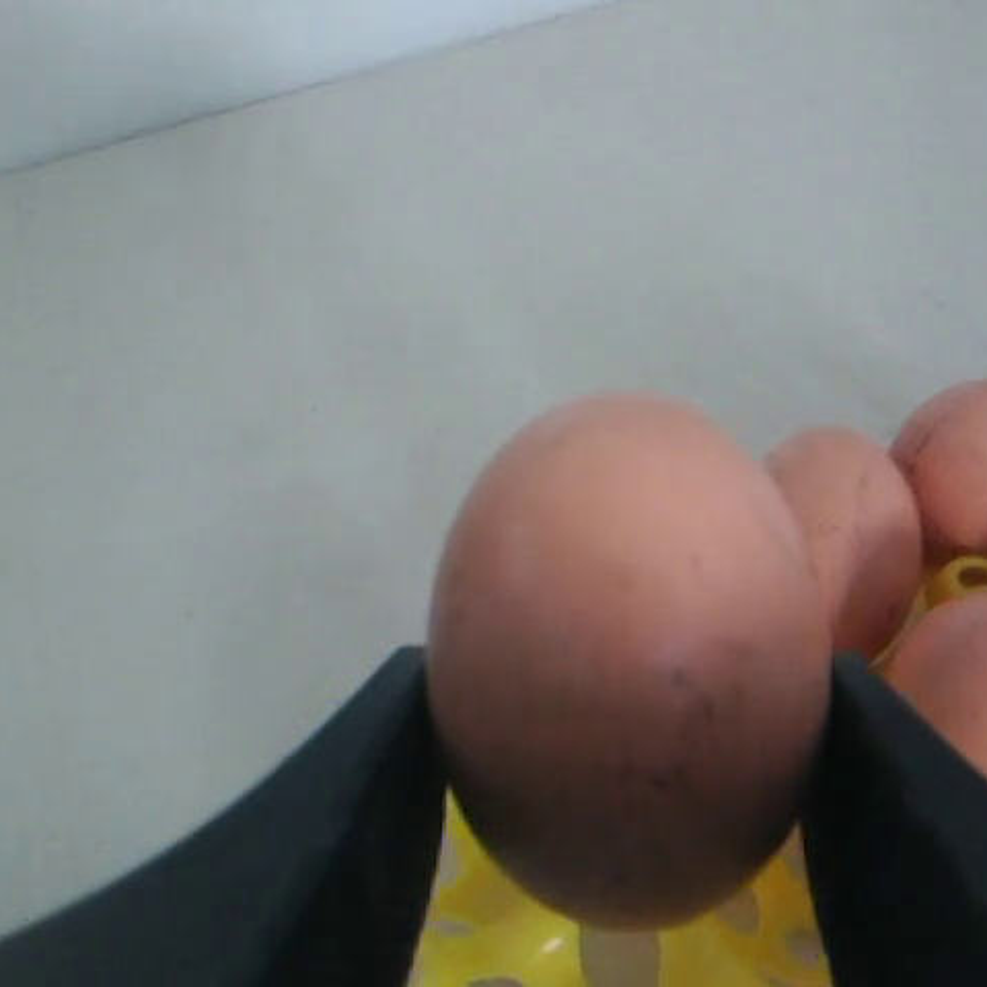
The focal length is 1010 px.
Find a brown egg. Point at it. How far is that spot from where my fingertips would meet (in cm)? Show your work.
Where the fingertips would meet: pixel (628, 719), depth ≈ 12.0 cm
Brown egg: pixel (630, 636), depth ≈ 9.0 cm
Forward = object depth - fingertip depth = 9.0 - 12.0 = -3.0 cm
Right of the fingertips ≈ 0.0 cm
Down from the fingertips ≈ -1.5 cm
Total distance = √(forward² + right² + down²) = √((-3.0)² + 0.0² + (-1.5)²) = 3.4 cm
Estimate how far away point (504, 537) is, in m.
0.097
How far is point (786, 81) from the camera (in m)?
0.532
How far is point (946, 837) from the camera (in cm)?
7.9
